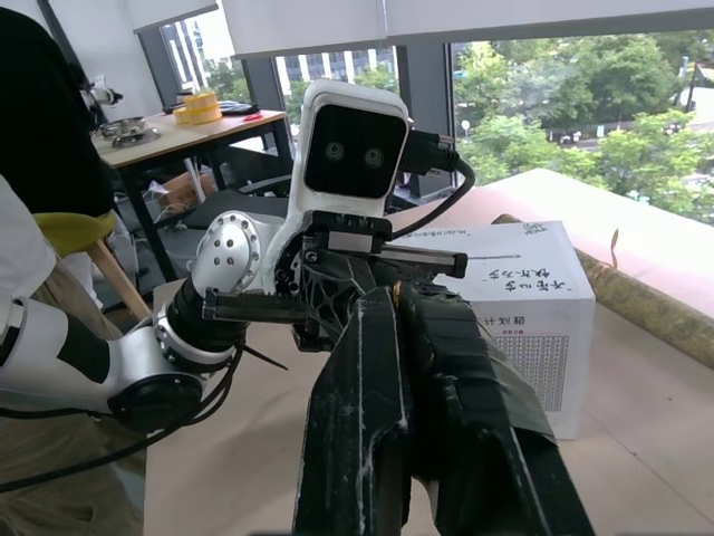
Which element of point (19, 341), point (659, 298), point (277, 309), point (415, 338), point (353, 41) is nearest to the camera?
point (415, 338)

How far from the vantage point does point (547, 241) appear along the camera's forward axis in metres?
0.34

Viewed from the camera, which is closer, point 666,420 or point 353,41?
point 666,420

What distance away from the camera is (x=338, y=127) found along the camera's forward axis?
7.27 inches

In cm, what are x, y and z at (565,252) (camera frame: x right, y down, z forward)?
(15.7, -1.2, 32.3)

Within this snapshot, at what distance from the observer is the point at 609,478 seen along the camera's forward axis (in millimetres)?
317

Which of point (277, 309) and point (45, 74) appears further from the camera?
point (45, 74)

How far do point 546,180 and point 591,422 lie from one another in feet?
1.68

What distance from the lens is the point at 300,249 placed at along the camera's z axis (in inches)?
7.61

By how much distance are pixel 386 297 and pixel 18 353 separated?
0.935ft

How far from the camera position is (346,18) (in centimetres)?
106.5

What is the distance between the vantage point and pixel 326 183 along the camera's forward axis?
0.646 feet

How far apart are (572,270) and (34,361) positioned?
35.9cm

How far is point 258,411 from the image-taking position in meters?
0.44

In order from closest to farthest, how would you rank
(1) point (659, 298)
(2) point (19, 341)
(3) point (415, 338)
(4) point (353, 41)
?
(3) point (415, 338) < (2) point (19, 341) < (1) point (659, 298) < (4) point (353, 41)

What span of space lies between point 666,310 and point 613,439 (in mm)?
145

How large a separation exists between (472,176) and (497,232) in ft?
0.52

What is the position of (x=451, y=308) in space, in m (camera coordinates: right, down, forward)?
(0.017, 0.007, 0.077)

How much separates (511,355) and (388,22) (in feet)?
2.82

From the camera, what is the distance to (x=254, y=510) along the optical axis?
0.36 metres

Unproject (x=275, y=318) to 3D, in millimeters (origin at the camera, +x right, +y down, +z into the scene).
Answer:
(-31, 20, 180)

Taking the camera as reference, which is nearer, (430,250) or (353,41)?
(430,250)

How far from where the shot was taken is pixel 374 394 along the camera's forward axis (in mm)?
60
